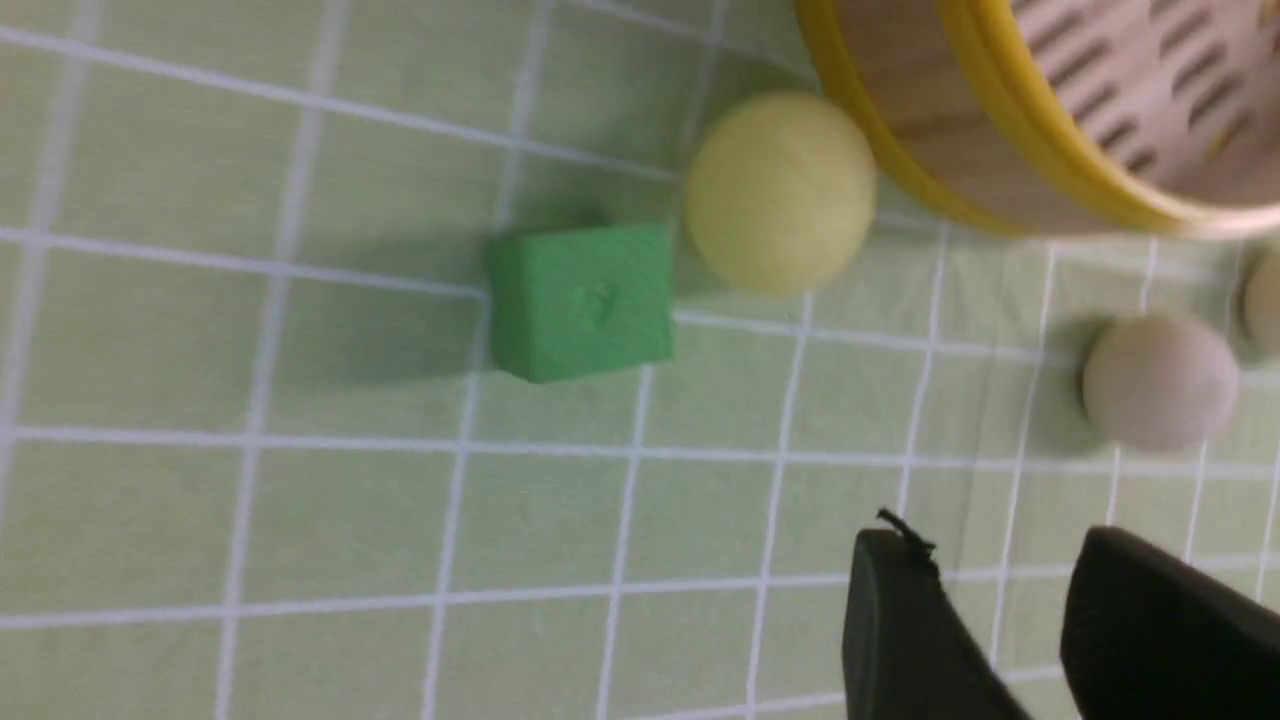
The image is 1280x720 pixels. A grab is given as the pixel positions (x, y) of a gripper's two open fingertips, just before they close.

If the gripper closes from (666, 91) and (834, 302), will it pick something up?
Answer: Yes

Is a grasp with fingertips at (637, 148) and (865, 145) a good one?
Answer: No

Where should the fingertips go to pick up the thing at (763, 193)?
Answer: [[735, 64], [780, 333]]

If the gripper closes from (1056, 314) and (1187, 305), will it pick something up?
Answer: No

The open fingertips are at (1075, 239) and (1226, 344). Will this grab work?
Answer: No

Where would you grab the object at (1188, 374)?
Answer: [[1099, 459], [1152, 302]]

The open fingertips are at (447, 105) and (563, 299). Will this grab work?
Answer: No

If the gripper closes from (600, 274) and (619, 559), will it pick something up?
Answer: No

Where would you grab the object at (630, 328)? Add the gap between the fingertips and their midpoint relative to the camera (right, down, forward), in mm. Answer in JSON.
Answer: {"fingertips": [[396, 300], [707, 292]], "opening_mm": 82, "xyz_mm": [-21, -19, 227]}

